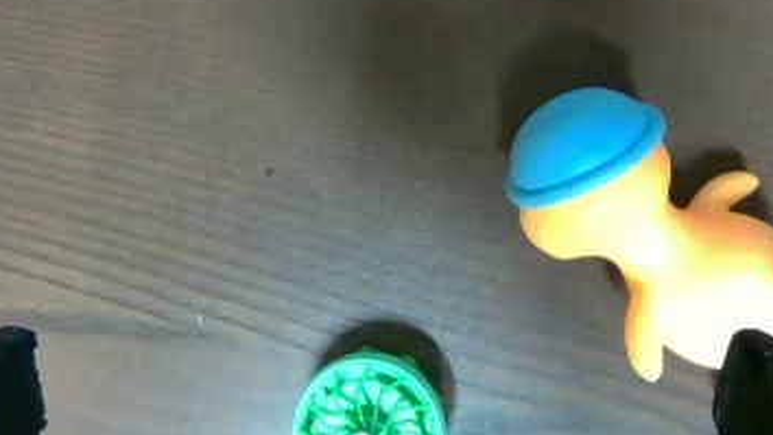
Seen from the camera, the blue cap located at (592, 134) lies at a depth of 213 mm.
Aligning the TCP with the blue cap located at (592, 134) requires a shift to the right.
